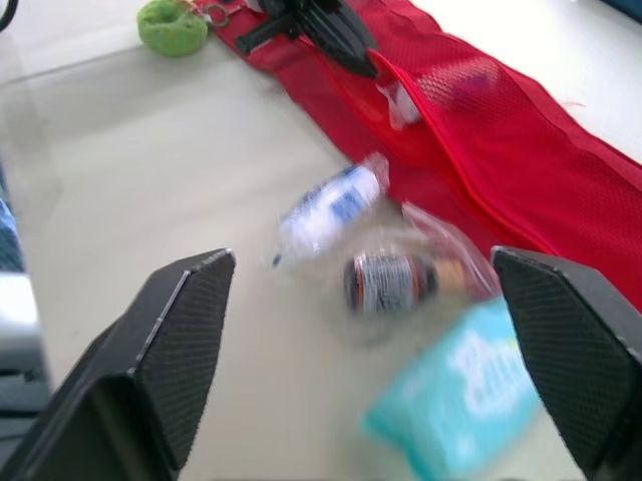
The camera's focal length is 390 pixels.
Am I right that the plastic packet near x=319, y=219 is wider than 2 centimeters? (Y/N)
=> Y
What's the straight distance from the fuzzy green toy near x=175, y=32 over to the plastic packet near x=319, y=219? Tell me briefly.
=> Best guess: 22.8 centimeters.
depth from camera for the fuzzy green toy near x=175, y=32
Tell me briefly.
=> About 32.4 centimeters.
